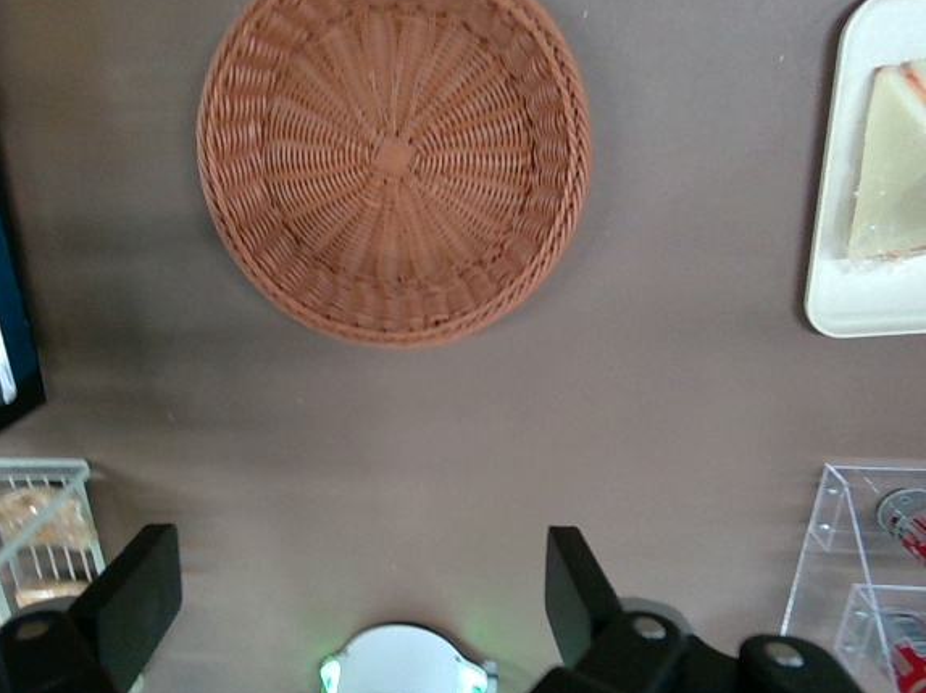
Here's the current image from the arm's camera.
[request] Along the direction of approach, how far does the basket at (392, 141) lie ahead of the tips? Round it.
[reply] about 36 centimeters
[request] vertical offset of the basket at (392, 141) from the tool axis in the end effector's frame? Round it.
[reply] 15 centimeters up
